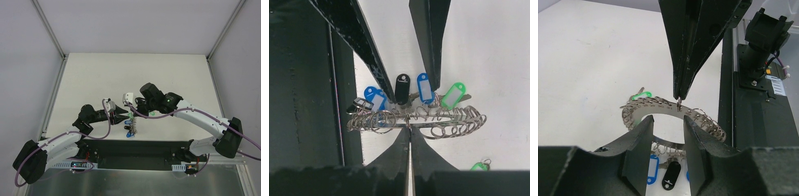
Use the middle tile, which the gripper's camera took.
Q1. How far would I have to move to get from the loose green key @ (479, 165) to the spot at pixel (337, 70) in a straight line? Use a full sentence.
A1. The segment joining the loose green key @ (479, 165) and the spot at pixel (337, 70) has a length of 0.274 m.

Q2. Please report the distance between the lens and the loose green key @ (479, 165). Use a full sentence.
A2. Measured from the camera, the loose green key @ (479, 165) is 0.312 m away.

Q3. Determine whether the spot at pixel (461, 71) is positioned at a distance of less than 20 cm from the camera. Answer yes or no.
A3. No.

